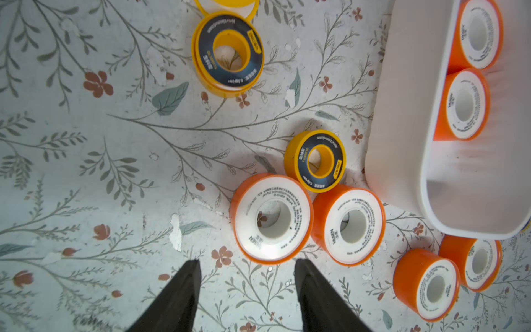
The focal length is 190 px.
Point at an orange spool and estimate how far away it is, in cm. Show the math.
Pixel: (426, 274)
Edges: (414, 311), (437, 256)
Size in the image = √((437 − 414)² + (311 − 256)²) = 60 px
True size ≈ 6.4 cm
Distance = focal length × true size ÷ size in the image = 190 × 6.4 ÷ 60 = 20.3 cm
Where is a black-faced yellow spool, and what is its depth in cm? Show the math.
Pixel: (319, 179)
Edges: (291, 140), (341, 177)
Size in the image = √((341 − 291)² + (177 − 140)²) = 62 px
True size ≈ 5.9 cm
Distance = focal length × true size ÷ size in the image = 190 × 5.9 ÷ 62 = 18.1 cm
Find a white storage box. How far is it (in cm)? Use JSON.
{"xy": [463, 183], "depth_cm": 23.0}
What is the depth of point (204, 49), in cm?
13.6
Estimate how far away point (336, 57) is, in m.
0.189
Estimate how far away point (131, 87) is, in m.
0.143
